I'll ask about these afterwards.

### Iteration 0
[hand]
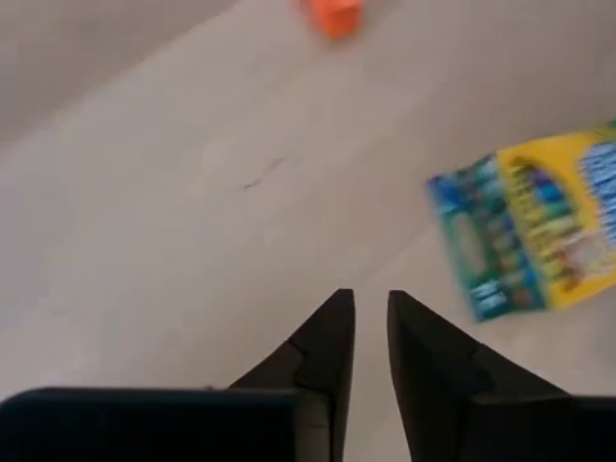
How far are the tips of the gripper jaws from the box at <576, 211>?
121 millimeters

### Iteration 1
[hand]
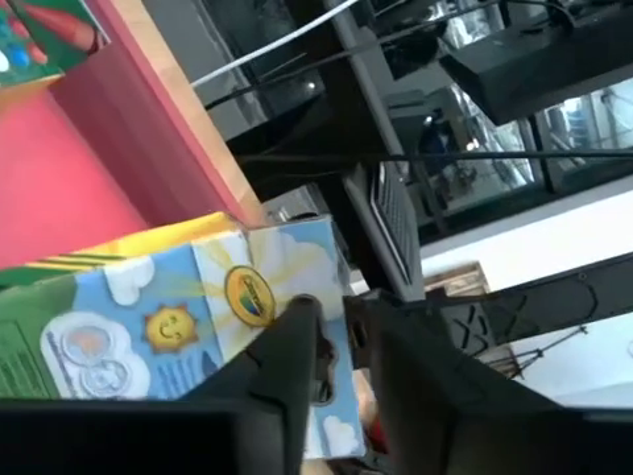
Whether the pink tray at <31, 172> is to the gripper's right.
no

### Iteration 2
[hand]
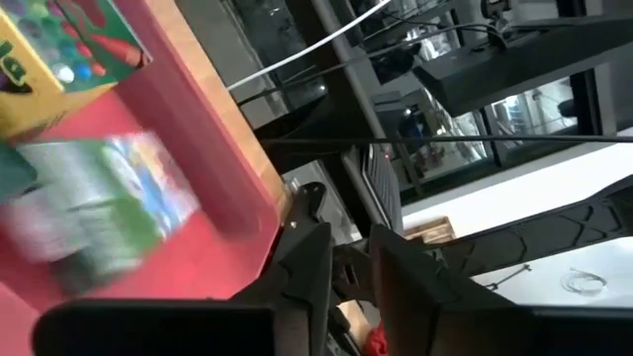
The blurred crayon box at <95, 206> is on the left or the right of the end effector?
left

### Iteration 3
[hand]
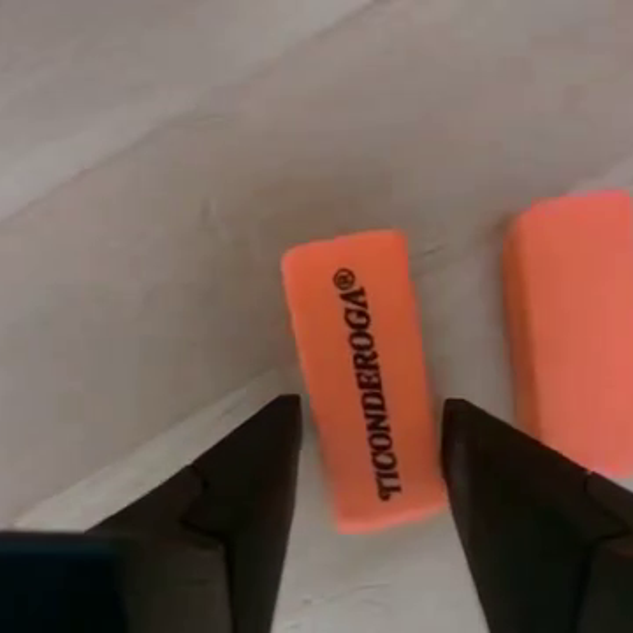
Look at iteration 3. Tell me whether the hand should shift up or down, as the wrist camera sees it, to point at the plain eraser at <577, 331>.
up
